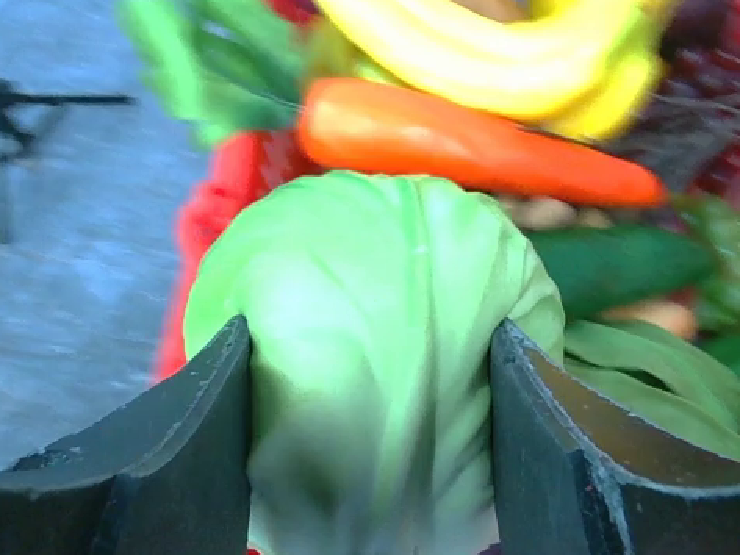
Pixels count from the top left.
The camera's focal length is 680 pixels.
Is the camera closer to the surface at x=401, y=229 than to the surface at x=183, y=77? Yes.
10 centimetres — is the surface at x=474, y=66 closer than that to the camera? No.
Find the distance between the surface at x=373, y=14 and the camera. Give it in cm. 32.8 centimetres.
